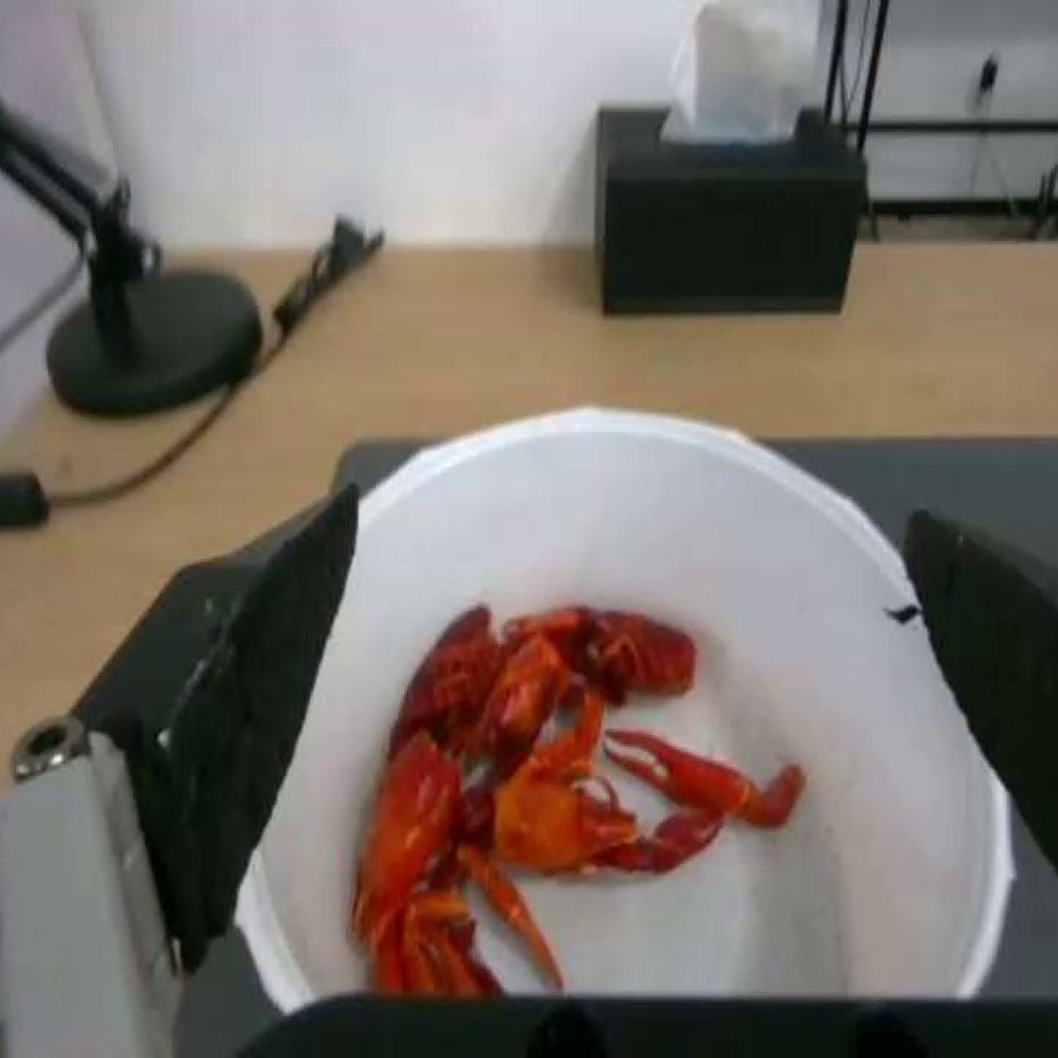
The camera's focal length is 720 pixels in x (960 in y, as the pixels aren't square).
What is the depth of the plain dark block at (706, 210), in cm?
56.1
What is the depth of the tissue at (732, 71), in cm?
54.9
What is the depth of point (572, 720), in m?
0.319
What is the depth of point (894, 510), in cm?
43.4
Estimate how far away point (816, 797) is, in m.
0.285
